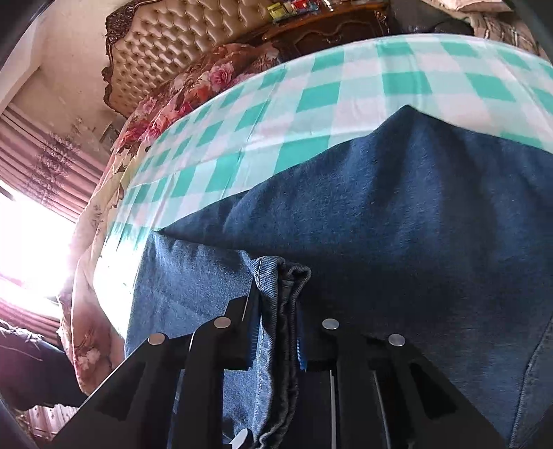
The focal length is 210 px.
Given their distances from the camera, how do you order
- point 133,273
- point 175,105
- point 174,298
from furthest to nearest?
point 175,105 → point 133,273 → point 174,298

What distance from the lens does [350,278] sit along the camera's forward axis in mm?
122

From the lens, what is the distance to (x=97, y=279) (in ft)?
1.58

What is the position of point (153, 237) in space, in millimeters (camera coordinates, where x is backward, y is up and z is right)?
(-261, -17, -169)

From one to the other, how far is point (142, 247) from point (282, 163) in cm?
30.6

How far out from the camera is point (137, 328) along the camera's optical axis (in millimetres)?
209

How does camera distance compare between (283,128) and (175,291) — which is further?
(283,128)

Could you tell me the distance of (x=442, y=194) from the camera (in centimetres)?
9.8

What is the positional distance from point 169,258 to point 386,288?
0.695 feet

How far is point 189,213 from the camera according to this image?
0.28 metres

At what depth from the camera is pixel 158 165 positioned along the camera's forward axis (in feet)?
1.60

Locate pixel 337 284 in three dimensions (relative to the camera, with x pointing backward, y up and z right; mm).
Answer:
(-124, -37, 37)

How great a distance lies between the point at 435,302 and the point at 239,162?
251mm

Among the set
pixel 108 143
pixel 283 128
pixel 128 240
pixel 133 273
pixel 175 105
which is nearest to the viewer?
pixel 283 128

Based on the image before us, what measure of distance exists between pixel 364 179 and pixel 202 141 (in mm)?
339

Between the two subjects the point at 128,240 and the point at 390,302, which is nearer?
the point at 390,302

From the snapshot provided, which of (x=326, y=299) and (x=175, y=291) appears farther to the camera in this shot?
(x=175, y=291)

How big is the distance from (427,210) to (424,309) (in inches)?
2.22

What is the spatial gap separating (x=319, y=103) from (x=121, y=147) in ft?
4.44

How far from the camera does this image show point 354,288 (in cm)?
11.7

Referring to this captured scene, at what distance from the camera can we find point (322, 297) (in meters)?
0.13

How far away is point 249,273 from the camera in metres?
0.15

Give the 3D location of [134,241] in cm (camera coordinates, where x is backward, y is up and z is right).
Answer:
(-38.3, -3.4, -30.1)
